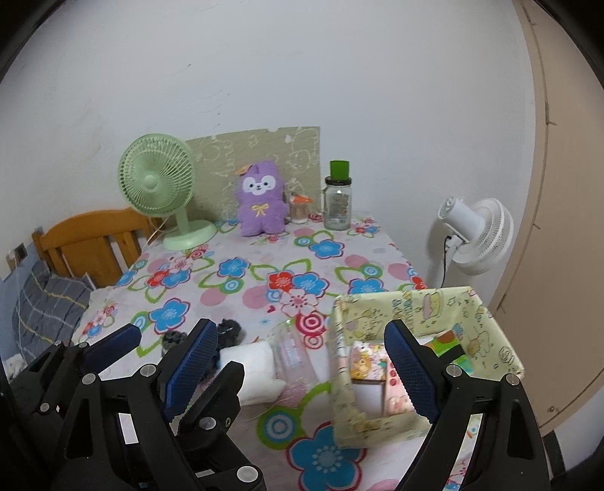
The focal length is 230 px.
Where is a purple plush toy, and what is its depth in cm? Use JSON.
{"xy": [263, 208], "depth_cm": 60.0}
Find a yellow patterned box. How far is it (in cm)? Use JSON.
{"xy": [430, 312], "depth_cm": 26.5}
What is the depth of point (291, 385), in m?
0.263
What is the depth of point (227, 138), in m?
0.609
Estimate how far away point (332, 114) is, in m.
0.593
